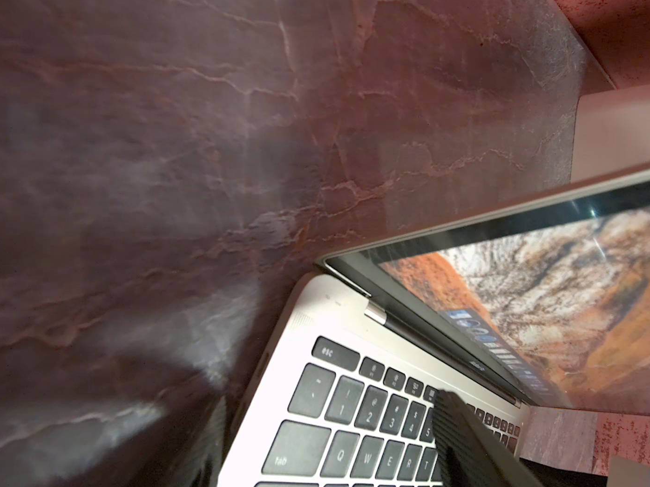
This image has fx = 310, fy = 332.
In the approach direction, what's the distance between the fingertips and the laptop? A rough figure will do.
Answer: approximately 0.02 m
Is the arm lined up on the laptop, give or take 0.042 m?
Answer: no
